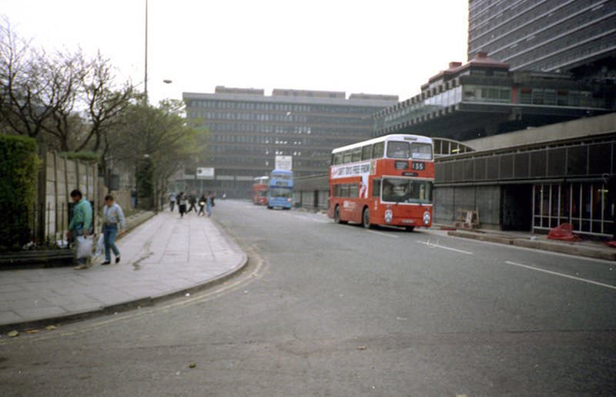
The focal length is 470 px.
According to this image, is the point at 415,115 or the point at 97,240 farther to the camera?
the point at 415,115

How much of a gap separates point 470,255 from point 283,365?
30.3 ft

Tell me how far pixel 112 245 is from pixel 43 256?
1.30 meters

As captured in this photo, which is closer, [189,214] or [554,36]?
[189,214]

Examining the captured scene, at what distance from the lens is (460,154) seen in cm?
2650

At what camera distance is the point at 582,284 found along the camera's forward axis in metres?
8.19

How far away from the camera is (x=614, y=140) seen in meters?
16.4

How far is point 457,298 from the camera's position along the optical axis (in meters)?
7.00

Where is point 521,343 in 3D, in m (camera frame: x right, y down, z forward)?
(2.19, 1.49, 4.86)

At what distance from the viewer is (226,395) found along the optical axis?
3.56 meters

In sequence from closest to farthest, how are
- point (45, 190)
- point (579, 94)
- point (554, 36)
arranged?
point (45, 190) → point (579, 94) → point (554, 36)

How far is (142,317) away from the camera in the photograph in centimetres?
599

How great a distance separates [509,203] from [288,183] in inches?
1184

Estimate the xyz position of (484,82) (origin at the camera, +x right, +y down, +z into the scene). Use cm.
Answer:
(2151, -1406, 5766)

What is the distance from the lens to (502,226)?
22938mm

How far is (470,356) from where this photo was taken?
4.45 meters

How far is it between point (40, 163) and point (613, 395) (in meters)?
11.0

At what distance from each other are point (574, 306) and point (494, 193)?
1797cm

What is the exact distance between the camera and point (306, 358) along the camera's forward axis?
4391mm

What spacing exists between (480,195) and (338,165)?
7.60m

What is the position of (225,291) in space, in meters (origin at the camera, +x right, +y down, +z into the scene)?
(-1.34, 1.50, 7.64)

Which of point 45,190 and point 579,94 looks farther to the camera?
point 579,94

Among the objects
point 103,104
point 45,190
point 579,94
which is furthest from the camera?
point 579,94
